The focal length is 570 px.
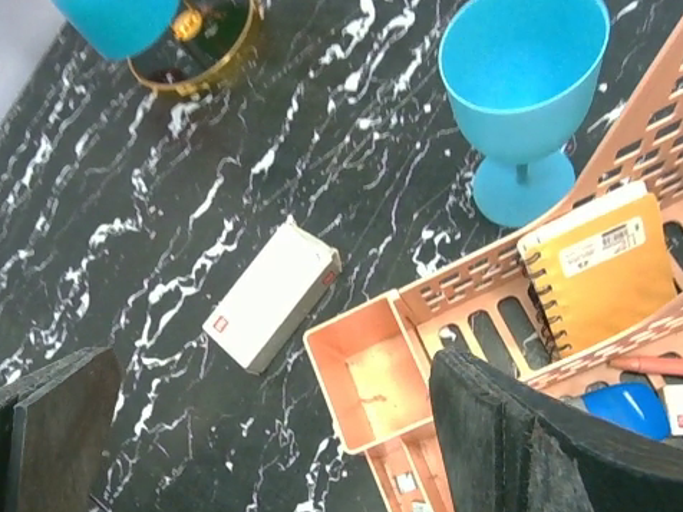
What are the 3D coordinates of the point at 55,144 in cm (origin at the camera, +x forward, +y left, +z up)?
(64.1, 33.3, 13.1)

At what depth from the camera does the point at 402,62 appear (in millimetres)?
529

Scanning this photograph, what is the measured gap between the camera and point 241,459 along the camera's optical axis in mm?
445

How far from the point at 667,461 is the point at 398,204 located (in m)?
0.414

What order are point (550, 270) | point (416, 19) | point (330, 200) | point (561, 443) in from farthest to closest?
point (416, 19) > point (330, 200) > point (550, 270) > point (561, 443)

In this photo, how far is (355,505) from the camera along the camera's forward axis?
40.7 cm

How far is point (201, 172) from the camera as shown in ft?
1.831

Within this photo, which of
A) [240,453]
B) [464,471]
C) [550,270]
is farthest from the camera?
[240,453]

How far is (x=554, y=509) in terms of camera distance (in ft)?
0.273

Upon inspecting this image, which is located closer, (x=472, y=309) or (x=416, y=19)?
(x=472, y=309)

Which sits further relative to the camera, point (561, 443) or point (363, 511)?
point (363, 511)

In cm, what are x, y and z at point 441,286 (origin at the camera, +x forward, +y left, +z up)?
(38.3, -6.6, -2.1)

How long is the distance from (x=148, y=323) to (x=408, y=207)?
0.856ft

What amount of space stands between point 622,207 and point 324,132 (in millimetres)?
273

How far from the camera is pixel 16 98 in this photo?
0.693 meters

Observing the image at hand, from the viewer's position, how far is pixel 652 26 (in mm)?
469

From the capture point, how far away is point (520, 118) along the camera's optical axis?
0.299 meters

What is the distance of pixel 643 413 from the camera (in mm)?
353

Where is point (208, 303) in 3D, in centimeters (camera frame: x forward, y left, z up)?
(50.5, 12.1, -4.3)

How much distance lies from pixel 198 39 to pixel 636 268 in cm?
46.9

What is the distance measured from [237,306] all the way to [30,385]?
0.352 m

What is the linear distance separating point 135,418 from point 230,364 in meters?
0.104

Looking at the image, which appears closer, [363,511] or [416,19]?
[363,511]
